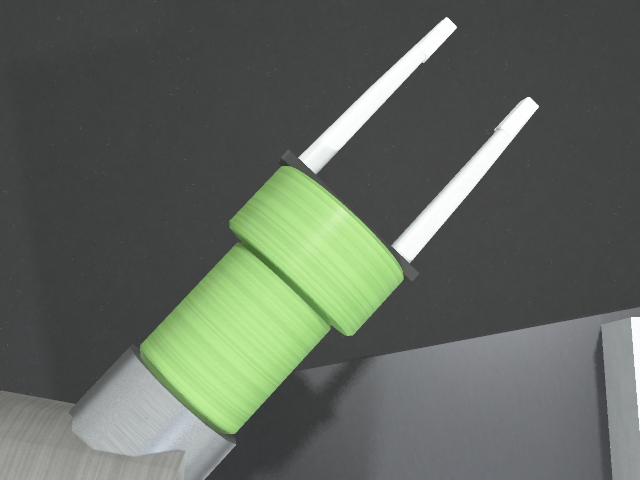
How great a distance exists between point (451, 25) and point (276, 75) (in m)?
1.018

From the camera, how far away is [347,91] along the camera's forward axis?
56.70 inches

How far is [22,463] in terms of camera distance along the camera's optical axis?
393 mm

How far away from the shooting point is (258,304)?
411mm

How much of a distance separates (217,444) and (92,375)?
102.5 centimetres

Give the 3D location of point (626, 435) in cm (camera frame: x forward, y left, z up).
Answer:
(62.0, -20.8, -13.3)

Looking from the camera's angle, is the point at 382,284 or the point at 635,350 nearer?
the point at 382,284

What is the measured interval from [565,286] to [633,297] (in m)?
0.102

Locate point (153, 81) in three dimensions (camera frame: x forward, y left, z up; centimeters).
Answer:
(145.7, 26.6, 25.3)

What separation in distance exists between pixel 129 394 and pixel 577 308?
1075 mm

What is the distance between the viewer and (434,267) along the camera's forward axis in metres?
1.390

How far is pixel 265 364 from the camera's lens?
41.5cm

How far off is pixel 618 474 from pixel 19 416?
424 millimetres

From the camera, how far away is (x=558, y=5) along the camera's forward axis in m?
1.447

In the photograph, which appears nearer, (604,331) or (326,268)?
(326,268)

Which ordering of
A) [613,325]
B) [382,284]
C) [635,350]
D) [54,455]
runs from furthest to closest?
[613,325], [635,350], [382,284], [54,455]

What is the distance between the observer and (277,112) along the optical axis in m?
1.440

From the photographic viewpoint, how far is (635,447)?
60.0 centimetres

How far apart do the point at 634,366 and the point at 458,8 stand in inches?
38.13

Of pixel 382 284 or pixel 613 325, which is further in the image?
pixel 613 325

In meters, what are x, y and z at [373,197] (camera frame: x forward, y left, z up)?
(1.412, -0.083, 0.066)

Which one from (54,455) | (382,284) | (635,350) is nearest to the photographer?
(54,455)

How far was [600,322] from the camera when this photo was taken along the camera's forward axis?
2.216 ft
